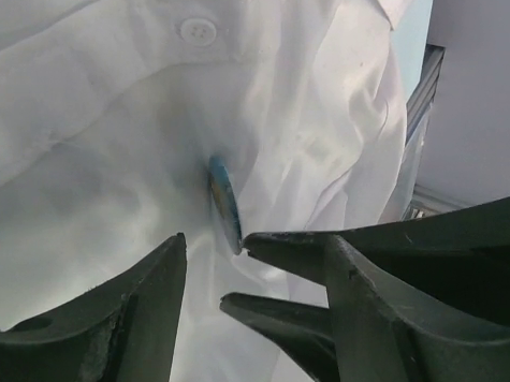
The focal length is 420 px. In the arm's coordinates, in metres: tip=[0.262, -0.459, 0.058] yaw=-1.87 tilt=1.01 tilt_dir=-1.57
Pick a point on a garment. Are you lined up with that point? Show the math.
Garment: at (88, 63)
Spot straight below the gripper: (164, 202)
Offset right in the image ≈ -0.020 m
Offset up in the image ≈ 0.063 m
Image right, in the arm's axes = (cos(yaw), sin(yaw)) = (cos(-1.87), sin(-1.87)) = (-0.295, -0.956)
Image up, in the arm's axes = (-sin(yaw), cos(yaw)) = (0.956, -0.295)
Move = offset right × image right + offset up × image up = -0.020 × (-0.295, -0.956) + 0.063 × (0.956, -0.295) = (0.066, 0.001) m
Goal = tip + move = (0.262, -0.459) + (0.066, 0.001) = (0.328, -0.458) m
Length of the move = √(0.066² + 0.001²) = 0.066 m
Lined up (within 0.02 m)? 0.066 ≥ 0.02, so no
